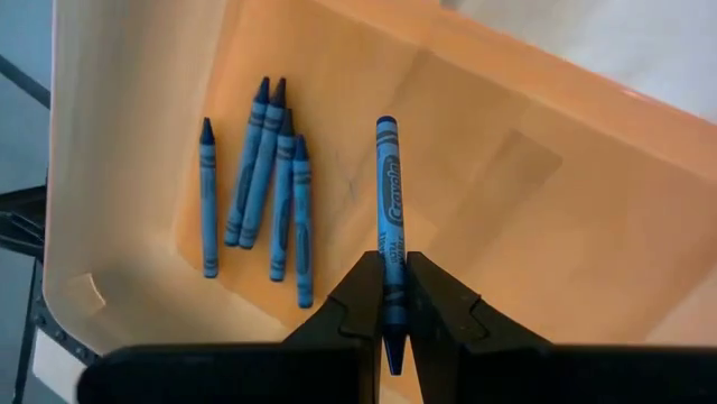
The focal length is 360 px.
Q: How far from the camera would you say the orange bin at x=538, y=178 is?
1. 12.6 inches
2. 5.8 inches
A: 2
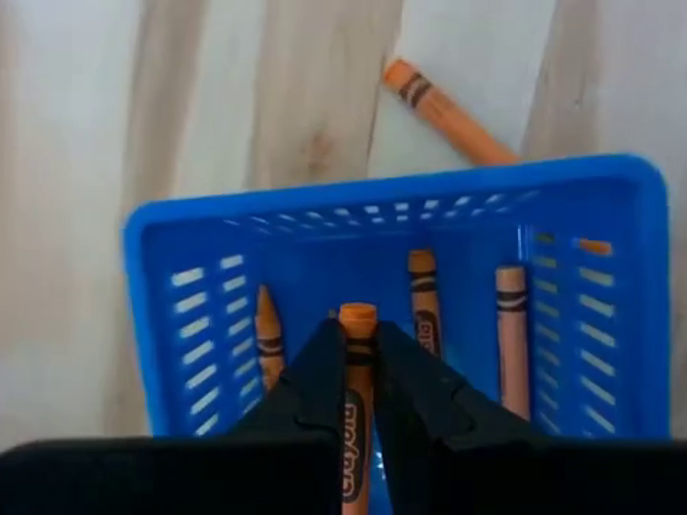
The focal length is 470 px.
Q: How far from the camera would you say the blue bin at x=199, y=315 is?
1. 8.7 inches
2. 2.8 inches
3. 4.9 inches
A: 3
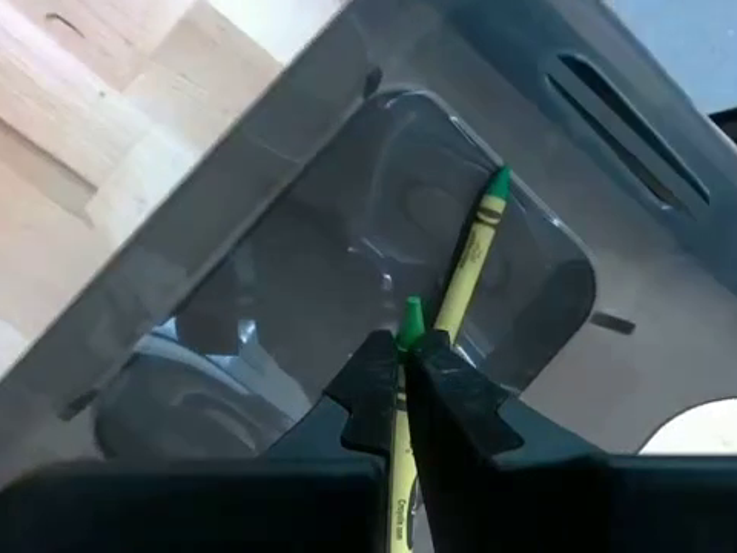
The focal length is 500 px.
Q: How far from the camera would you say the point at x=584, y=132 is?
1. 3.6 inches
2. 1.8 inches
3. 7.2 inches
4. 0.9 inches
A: 3
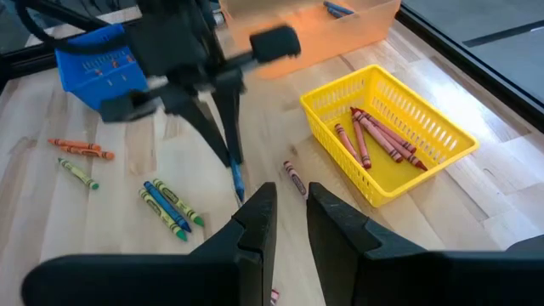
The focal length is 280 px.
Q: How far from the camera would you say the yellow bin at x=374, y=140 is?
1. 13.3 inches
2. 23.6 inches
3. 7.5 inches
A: 1
